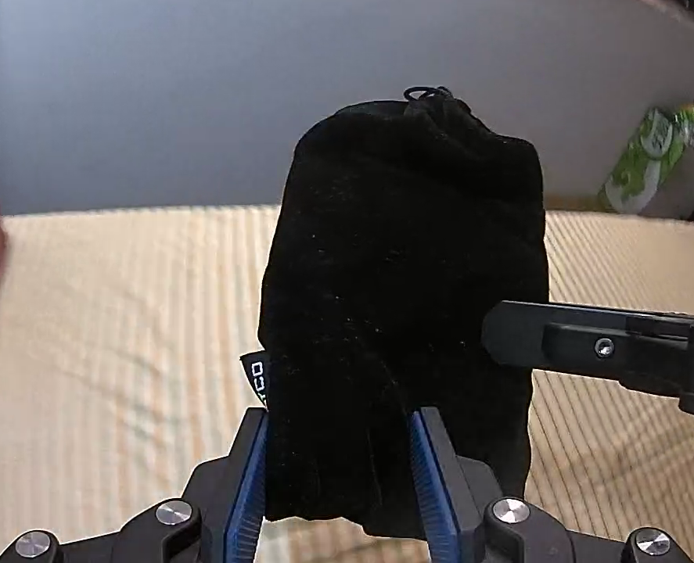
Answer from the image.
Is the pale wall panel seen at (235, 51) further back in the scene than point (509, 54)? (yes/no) no
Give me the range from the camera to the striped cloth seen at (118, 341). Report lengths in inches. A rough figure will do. 9 in
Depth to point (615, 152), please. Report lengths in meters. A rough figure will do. 0.85 m
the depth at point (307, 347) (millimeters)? 126 mm
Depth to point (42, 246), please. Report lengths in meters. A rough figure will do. 0.26 m
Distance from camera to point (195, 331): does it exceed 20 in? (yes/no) no
